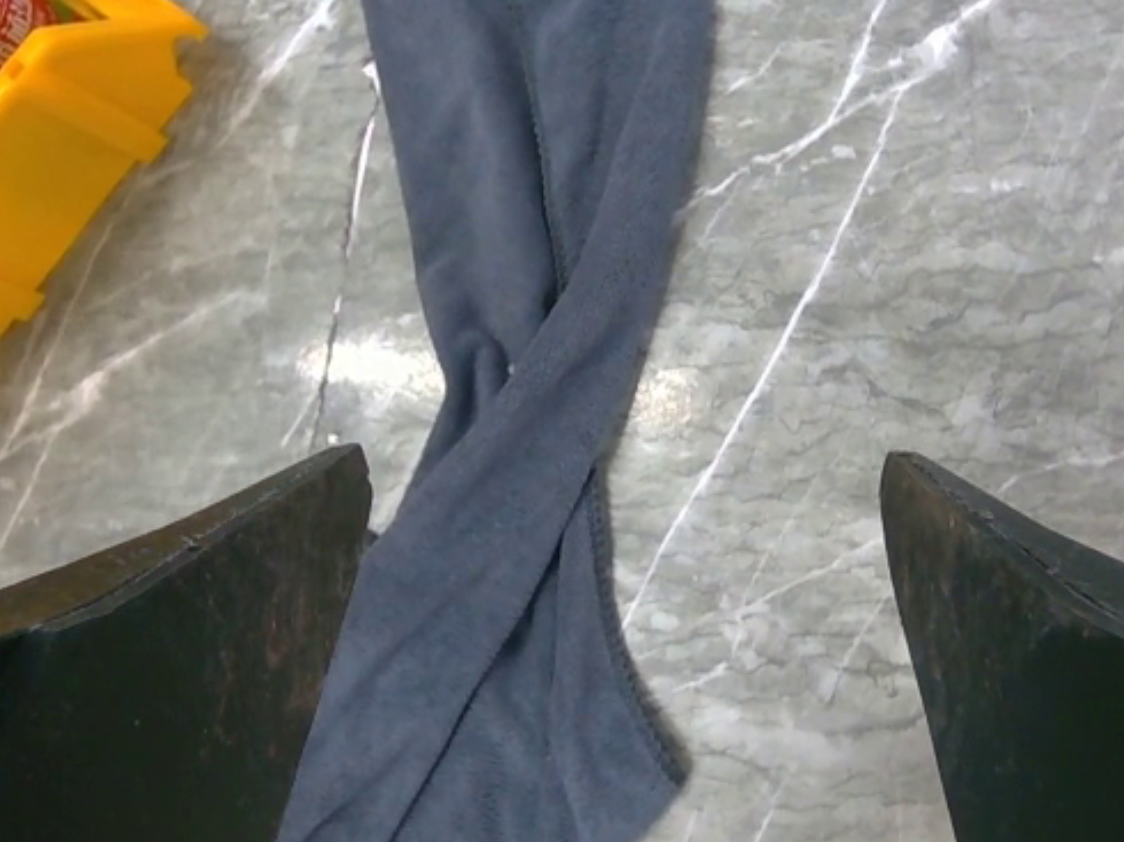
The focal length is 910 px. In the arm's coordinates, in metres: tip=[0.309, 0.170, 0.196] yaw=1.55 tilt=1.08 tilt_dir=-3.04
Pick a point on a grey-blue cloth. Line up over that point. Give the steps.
Grey-blue cloth: pixel (487, 760)
Where the gripper would land: (751, 505)
Gap right in the picture ≈ -0.094 m
Gap up in the picture ≈ -0.089 m
Picture right, in the arm's axes = (cos(yaw), sin(yaw)) = (cos(1.55), sin(1.55)) = (0.021, 1.000)
Picture up, in the arm's axes = (-sin(yaw), cos(yaw)) = (-1.000, 0.021)
Move = gap right × picture right + gap up × picture up = -0.094 × (0.021, 1.000) + (-0.089) × (-1.000, 0.021) = (0.087, -0.096) m
New position = tip + move = (0.309, 0.170) + (0.087, -0.096) = (0.396, 0.074) m
Distance to move = √(0.087² + (-0.096)²) = 0.130 m
Lined up already (within 0.02 m)? 0.130 ≥ 0.02, so no
